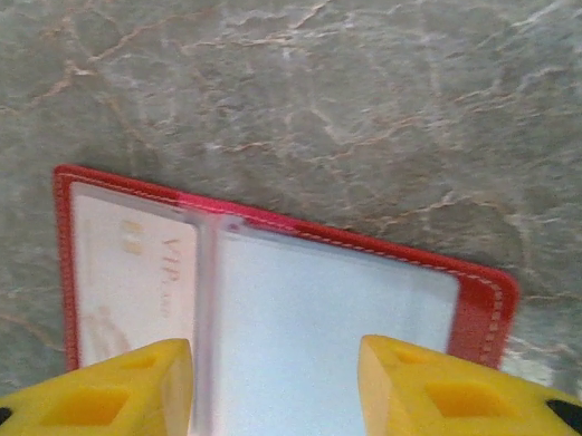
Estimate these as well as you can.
The forward offset of the card holder @ (x=273, y=296) from the gripper's fingertips along the tool axis is 4 cm.
Measured sideways from the fingers, the position of the white VIP card @ (x=134, y=255) is 5 cm to the left.
The z-distance from the camera to the white VIP card @ (x=134, y=255) is 16 cm.
